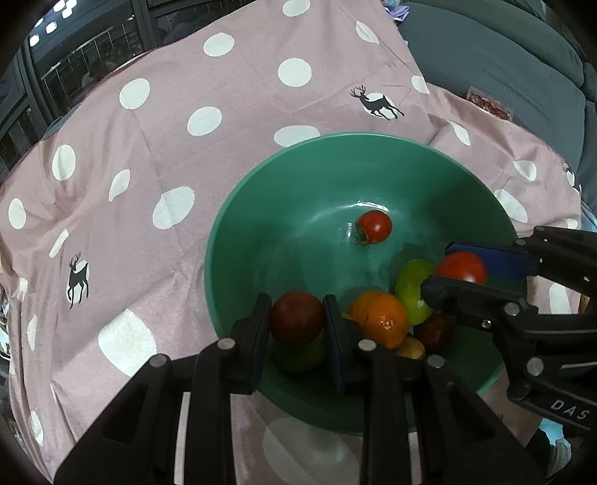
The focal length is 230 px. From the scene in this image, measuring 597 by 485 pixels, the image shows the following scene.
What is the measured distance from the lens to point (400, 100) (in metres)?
0.367

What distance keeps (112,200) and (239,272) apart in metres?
0.339

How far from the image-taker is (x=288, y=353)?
0.408ft

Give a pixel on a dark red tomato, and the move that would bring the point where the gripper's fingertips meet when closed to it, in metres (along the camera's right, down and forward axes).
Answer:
(297, 317), offset (-0.001, 0.000, -0.027)

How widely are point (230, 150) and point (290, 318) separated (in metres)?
0.289

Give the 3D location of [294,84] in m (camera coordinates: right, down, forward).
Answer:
(-0.010, -0.311, 0.368)

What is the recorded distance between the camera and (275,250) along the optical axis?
7.49 inches

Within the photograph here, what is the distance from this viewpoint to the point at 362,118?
0.350 meters

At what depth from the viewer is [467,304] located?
7.5 cm

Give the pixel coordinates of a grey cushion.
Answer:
(504, 67)

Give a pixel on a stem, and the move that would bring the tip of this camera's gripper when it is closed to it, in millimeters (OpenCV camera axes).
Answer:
(361,234), offset (54, -43, 62)

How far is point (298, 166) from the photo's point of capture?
178mm

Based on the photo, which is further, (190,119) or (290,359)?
(190,119)

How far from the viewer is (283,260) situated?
0.191 metres

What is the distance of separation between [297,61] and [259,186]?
1.237 ft

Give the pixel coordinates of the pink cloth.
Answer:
[168, 131]

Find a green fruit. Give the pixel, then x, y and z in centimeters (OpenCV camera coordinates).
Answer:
(412, 291), at (7.8, 3.3, 14.3)

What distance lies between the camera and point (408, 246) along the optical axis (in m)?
0.193

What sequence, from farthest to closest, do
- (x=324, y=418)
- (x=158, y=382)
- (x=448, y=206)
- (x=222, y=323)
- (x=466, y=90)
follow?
1. (x=466, y=90)
2. (x=448, y=206)
3. (x=222, y=323)
4. (x=324, y=418)
5. (x=158, y=382)

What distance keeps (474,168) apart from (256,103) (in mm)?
398

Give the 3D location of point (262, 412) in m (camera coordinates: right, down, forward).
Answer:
(-0.024, 0.107, 0.116)

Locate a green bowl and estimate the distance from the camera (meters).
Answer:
(261, 209), 0.171 meters
